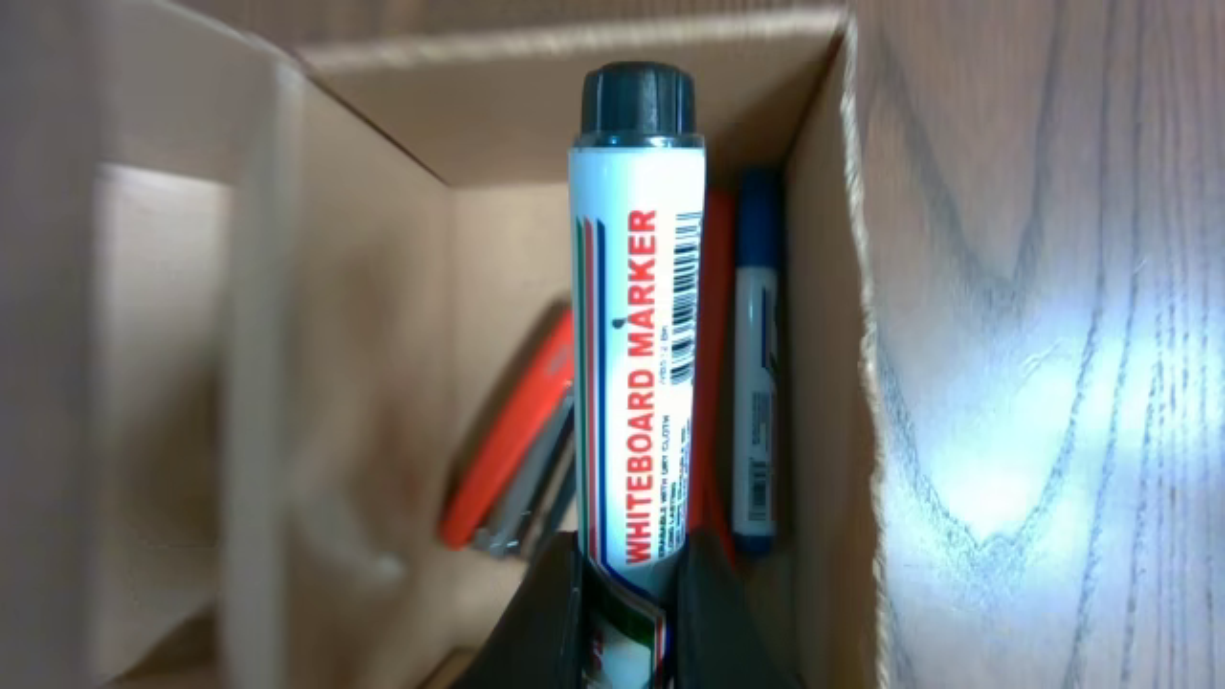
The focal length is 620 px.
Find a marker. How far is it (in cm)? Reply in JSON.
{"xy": [758, 228], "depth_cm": 22.2}
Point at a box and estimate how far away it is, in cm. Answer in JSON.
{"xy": [372, 152], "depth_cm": 18.6}
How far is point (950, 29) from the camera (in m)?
0.231
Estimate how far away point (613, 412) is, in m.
0.072
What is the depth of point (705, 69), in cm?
15.3
